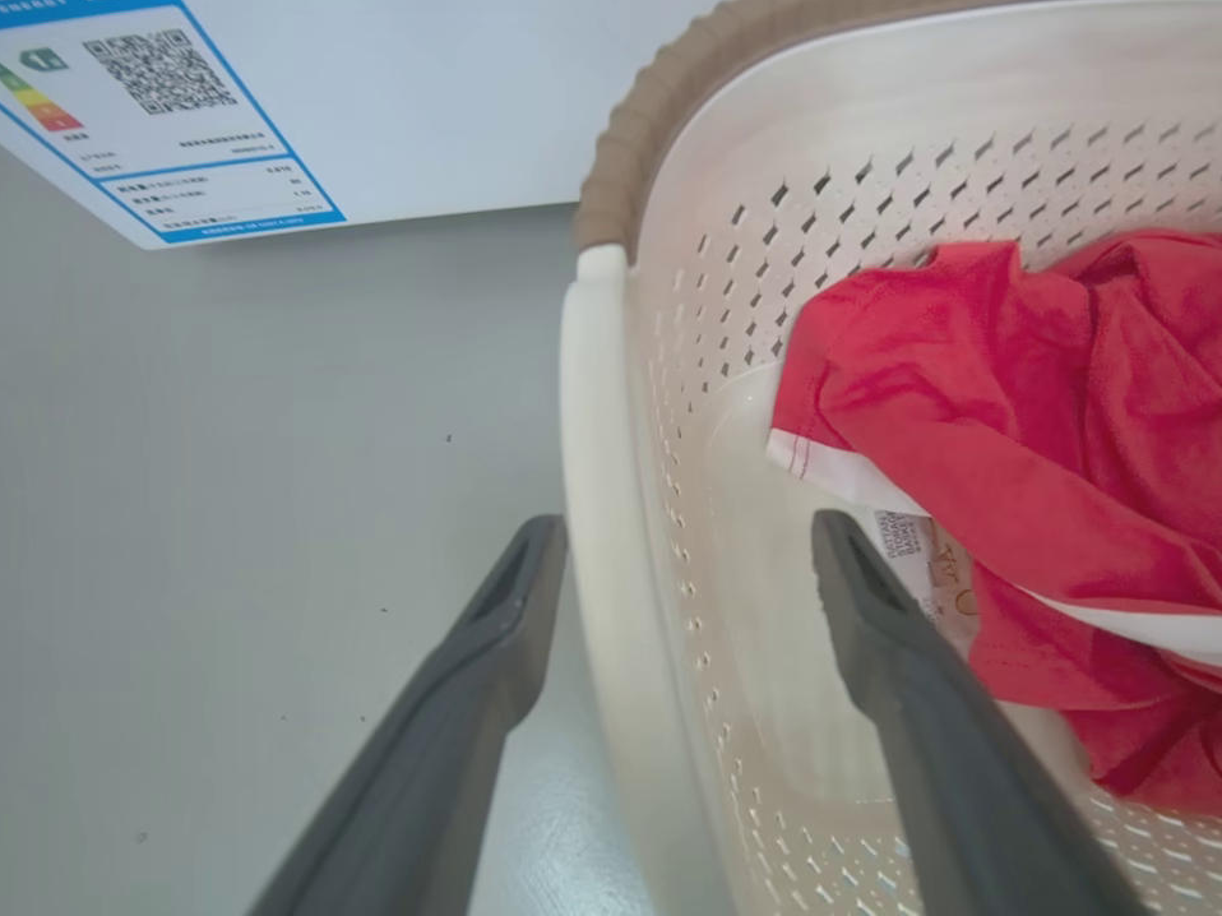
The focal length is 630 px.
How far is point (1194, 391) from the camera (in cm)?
19.3
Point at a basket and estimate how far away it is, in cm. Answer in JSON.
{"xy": [851, 129], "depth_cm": 16.5}
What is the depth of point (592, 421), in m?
0.094
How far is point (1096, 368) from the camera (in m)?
0.211
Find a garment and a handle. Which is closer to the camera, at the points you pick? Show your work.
Garment: pixel (1192, 420), depth ≈ 19.5 cm
Handle: pixel (380, 860), depth ≈ 5.7 cm
Compare the depths: 5.7 < 19.5
Answer: handle
